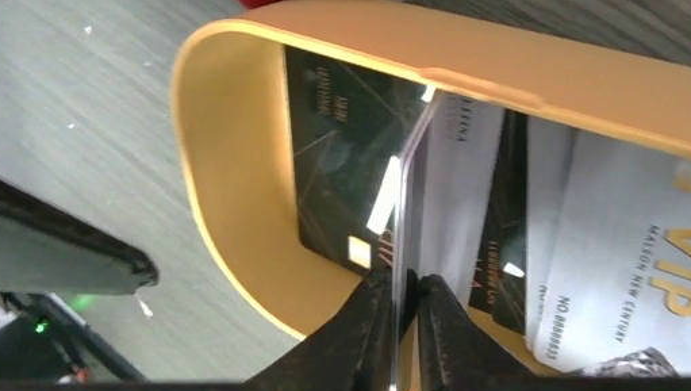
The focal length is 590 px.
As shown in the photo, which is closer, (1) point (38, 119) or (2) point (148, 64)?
(2) point (148, 64)

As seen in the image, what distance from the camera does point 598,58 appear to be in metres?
0.12

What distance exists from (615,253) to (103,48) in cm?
22.4

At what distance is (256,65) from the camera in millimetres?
176

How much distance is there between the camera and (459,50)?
120 mm

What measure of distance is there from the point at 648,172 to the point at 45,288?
0.499ft

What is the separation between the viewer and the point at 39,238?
0.474 feet

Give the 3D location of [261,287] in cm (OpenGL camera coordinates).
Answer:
(-2.7, -3.1, -19.9)

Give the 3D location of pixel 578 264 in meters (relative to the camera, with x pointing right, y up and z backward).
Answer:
(0.060, -0.018, -0.144)

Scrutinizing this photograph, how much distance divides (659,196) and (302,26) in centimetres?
8.7

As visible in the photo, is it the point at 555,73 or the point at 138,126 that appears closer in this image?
the point at 555,73

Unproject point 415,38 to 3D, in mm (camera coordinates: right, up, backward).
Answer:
(15, 34, -127)

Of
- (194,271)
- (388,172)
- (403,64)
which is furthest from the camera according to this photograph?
(194,271)

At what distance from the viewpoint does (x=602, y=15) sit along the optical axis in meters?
0.13

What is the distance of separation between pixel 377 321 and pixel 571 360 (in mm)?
84

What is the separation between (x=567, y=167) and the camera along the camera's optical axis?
133 mm

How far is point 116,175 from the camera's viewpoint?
1.033 ft

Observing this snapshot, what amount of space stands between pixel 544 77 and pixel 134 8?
0.586 ft

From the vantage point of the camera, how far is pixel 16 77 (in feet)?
1.08

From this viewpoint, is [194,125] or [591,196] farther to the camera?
[194,125]

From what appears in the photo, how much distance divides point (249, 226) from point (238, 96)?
4.6 centimetres

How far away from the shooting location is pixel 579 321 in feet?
0.50

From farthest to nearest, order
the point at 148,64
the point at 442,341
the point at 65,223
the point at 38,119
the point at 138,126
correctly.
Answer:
the point at 38,119, the point at 138,126, the point at 148,64, the point at 65,223, the point at 442,341
